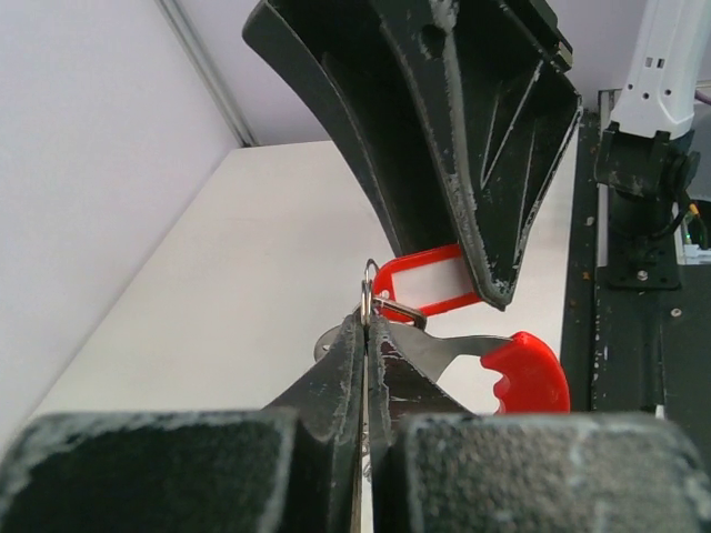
Taking depth into account, the spot at (600, 350) and the spot at (501, 149) are 409 mm apart.
The nearer to the camera, of the spot at (600, 350) and the spot at (309, 72), is the spot at (309, 72).
The estimated depth of the spot at (362, 124) from the camera is 164 mm.
In this photo, of the spot at (8, 344) and the spot at (296, 37), the one closer to the camera is the spot at (296, 37).
The distance between the camera and the spot at (501, 149) comes out to 153 mm.
The spot at (243, 156) appears at a camera distance of 1019 mm.
Measured in 3D, the distance from the spot at (309, 72) to the spot at (8, 344) is 718 mm.
The real-world distance between the spot at (362, 124) and the spot at (243, 156) is approximately 907 mm.
